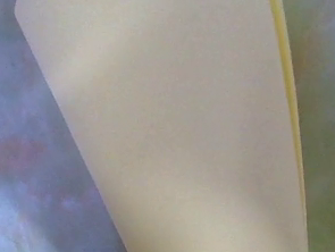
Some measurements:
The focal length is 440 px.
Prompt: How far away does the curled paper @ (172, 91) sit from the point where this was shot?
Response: 11.9 centimeters

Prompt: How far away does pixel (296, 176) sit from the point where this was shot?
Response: 9.7 centimeters

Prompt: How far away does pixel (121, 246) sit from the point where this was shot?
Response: 16.5 centimeters

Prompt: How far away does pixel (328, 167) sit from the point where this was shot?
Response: 9.1 centimeters

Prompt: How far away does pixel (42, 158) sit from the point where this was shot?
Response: 19.5 centimeters

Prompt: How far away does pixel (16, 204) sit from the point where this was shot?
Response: 23.5 centimeters

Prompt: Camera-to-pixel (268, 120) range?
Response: 9.9 centimeters

